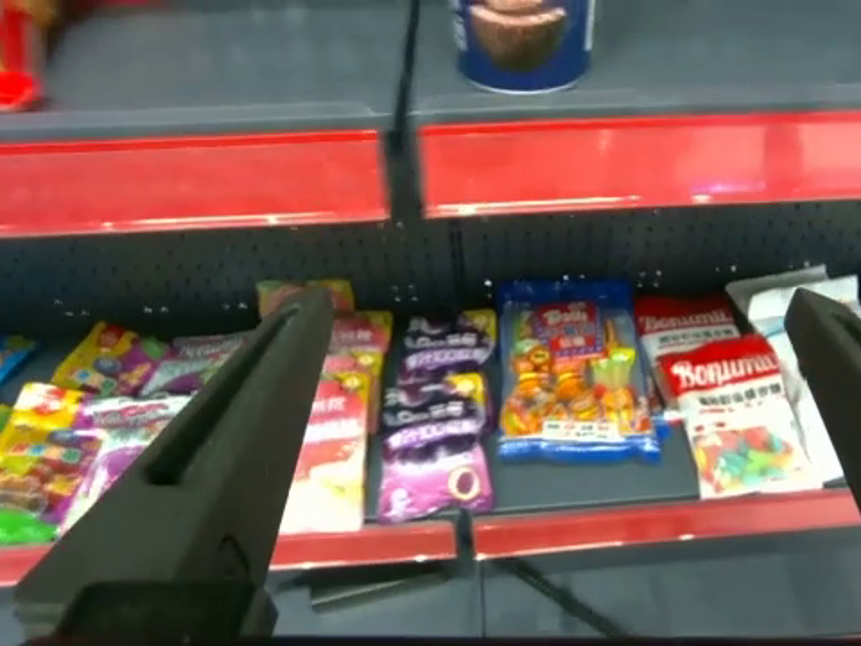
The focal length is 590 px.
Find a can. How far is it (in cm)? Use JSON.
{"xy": [522, 36], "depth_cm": 25.4}
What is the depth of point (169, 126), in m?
0.256
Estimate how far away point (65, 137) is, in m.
0.255
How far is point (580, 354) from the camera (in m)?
0.641
